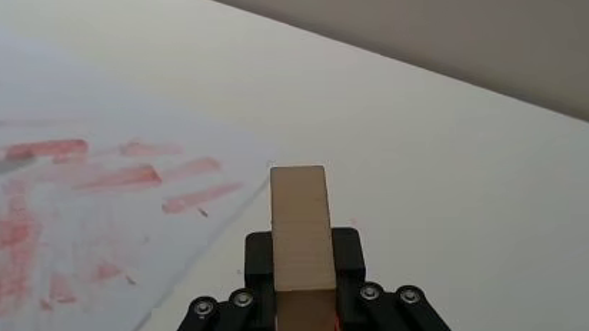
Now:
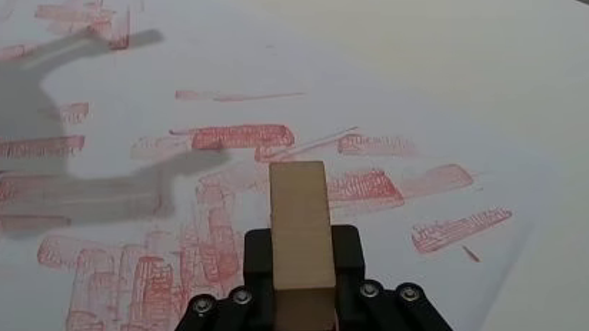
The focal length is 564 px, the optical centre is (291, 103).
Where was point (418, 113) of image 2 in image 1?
[188, 125]
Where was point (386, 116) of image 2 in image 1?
[163, 128]
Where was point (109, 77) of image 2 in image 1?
out of view
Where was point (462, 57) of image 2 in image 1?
[233, 85]
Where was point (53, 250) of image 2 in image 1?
out of view
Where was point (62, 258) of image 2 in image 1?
out of view
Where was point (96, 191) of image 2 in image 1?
out of view
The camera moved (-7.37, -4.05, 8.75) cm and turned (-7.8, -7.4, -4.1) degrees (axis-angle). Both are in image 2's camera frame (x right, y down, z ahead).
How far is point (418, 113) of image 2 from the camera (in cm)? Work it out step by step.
Match in image 1: (188, 125)
Lens distortion: small
With the camera's turn undone = (188, 125) rotated by (7.8, 7.4, 4.1) degrees = (263, 43)
Shift in x = 263 - 418 = -155 px
Pixels from centre = 263 - 291 = -28 px
Depth = (focal length · move right - pixels from centre · move ahead) / shift = (564 · (-7.37) - (-28) · 8.75) / (-155) = (-4156.68 - (-245)) / (-155) = -3911.68 / (-155) = 25.2 cm
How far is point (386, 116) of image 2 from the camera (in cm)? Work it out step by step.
Match in image 1: (163, 128)
Lens distortion: small
With the camera's turn undone = (163, 128) rotated by (7.8, 7.4, 4.1) degrees = (239, 45)
Shift in x = 239 - 386 = -147 px
Pixels from centre = 239 - 291 = -52 px
Depth = (focal length · move right - pixels from centre · move ahead) / shift = (564 · (-7.37) - (-52) · 8.75) / (-147) = (-4156.68 - (-455)) / (-147) = -3701.68 / (-147) = 25.2 cm
